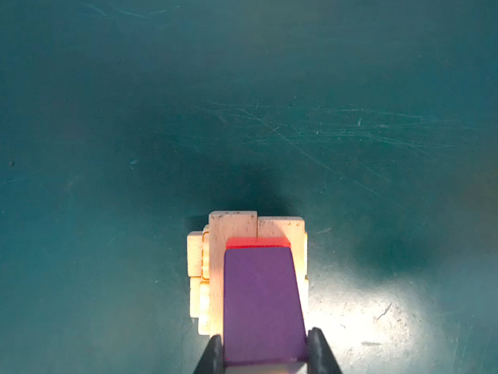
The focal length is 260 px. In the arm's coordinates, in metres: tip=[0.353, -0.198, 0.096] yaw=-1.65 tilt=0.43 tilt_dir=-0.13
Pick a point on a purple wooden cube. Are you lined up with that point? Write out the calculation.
Purple wooden cube: at (261, 300)
Going straight down, the gripper lands at: (259, 343)
Error right in the picture ~ 0.001 m
Error up in the picture ~ 0.010 m
Picture right, in the arm's axes = (cos(yaw), sin(yaw)) = (cos(-1.65), sin(-1.65)) = (-0.079, -0.997)
Picture up, in the arm's axes = (-sin(yaw), cos(yaw)) = (0.997, -0.079)
Move = error right * picture right + error up * picture up = 0.001 * (-0.079, -0.997) + 0.010 * (0.997, -0.079) = (0.010, -0.002) m
New position = tip + move = (0.353, -0.198) + (0.010, -0.002) = (0.363, -0.200) m
Length of the move = sqrt(0.010**2 + (-0.002)**2) = 0.010 m
Lined up (within 0.02 m)? 0.010 < 0.02, so yes
